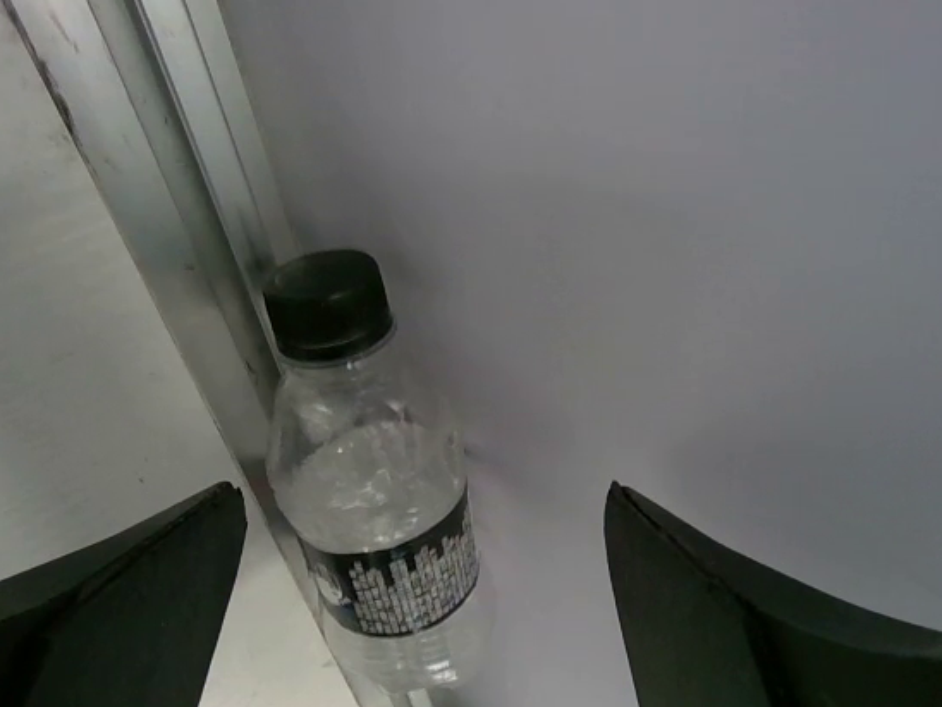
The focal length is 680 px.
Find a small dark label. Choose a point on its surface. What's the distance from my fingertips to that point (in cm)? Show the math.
Where the fingertips would meet: at (422, 498), depth ≈ 14.9 cm
Small dark label: at (394, 592), depth ≈ 20.2 cm
Forward = object depth − fingertip depth = 20.2 − 14.9 = 5.3 cm
Right of the fingertips ≈ -1.1 cm
Down from the fingertips ≈ 3.4 cm
Distance = √(forward² + right² + down²) = √(5.3² + (-1.1)² + 3.4²) = 6.4 cm
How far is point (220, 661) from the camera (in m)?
0.22
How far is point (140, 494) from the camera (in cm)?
17.2
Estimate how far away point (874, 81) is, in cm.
7.9
